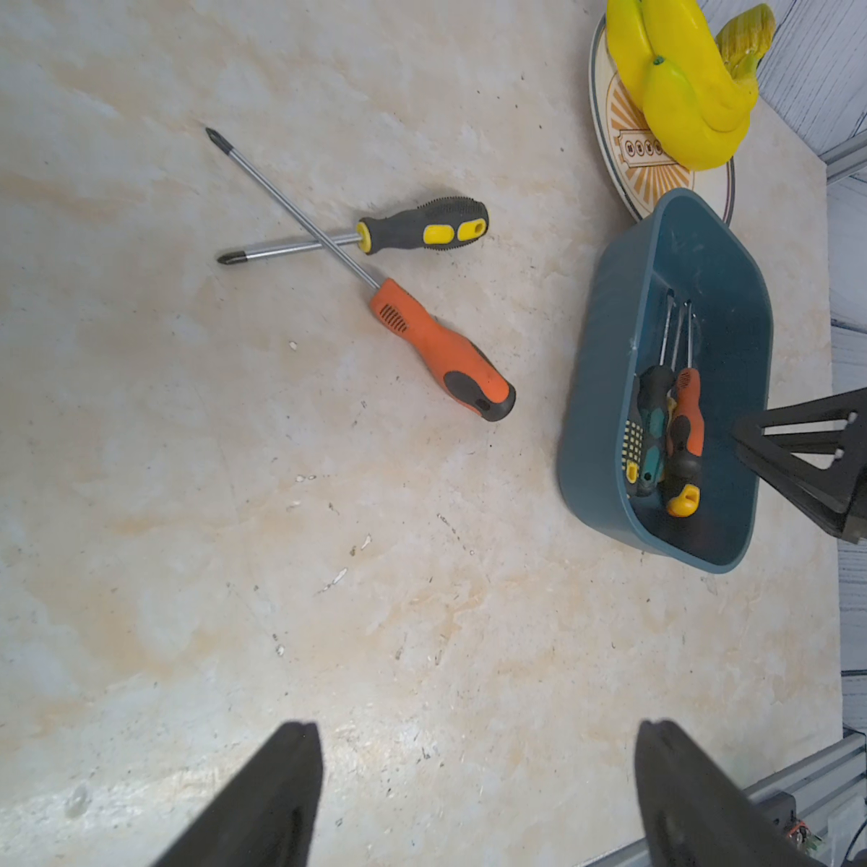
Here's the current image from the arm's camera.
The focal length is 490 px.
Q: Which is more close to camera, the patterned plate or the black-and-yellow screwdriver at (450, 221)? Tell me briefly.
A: The black-and-yellow screwdriver, I think.
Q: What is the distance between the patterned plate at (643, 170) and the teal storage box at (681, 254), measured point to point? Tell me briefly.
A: roughly 8.1 centimeters
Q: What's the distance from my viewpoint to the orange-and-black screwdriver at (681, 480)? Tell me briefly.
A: Close to 36.5 centimeters.
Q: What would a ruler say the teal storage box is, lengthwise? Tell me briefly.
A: Roughly 24.7 centimeters at its longest.
